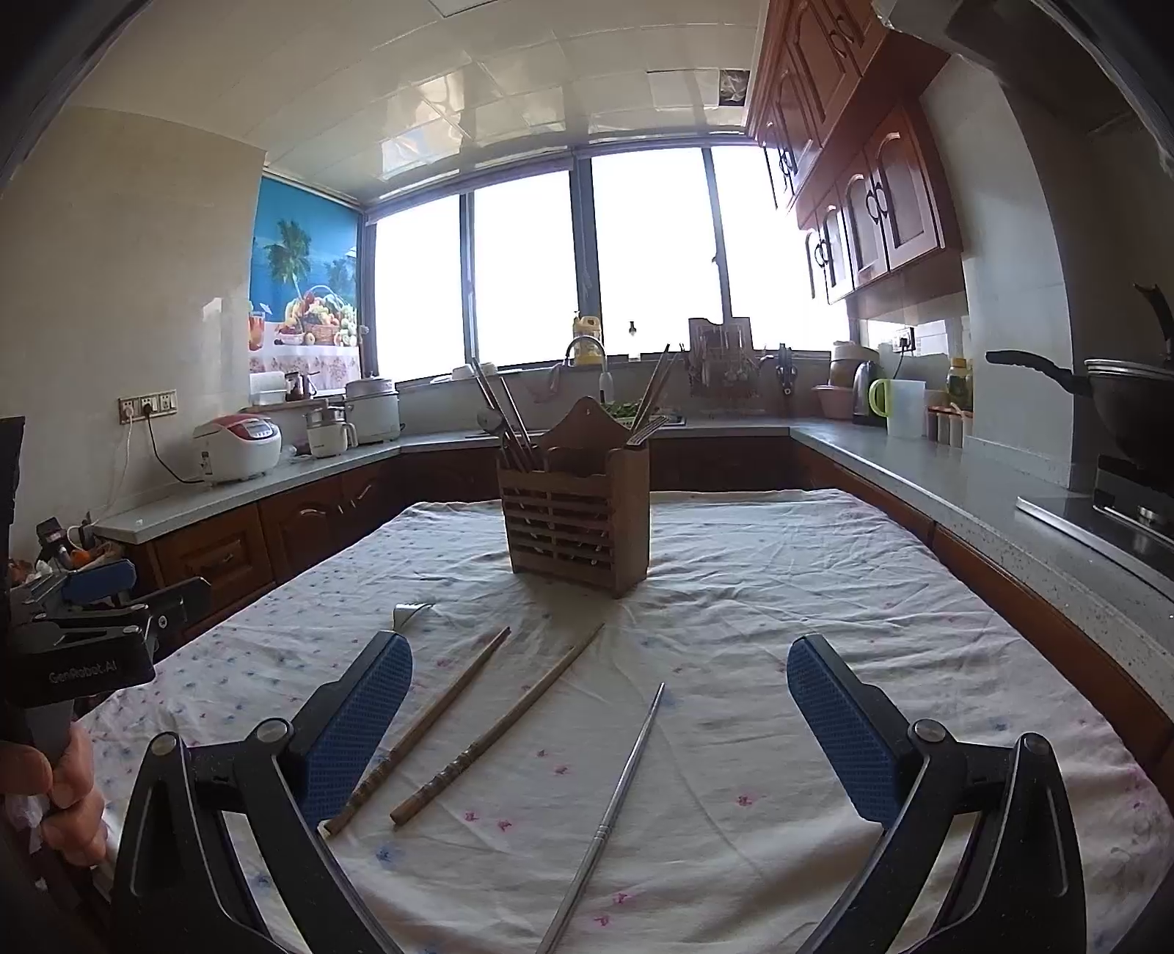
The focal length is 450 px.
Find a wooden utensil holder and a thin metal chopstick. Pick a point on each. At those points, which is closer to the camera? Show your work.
Wooden utensil holder: pixel (577, 528), depth: about 43.0 cm
Thin metal chopstick: pixel (593, 856), depth: about 15.5 cm
Depths: 15.5 < 43.0
Closer: thin metal chopstick
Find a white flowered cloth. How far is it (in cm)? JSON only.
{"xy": [735, 842], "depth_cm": 15.3}
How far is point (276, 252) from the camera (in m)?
1.502
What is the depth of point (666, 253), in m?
1.956
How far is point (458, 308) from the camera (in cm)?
220.8
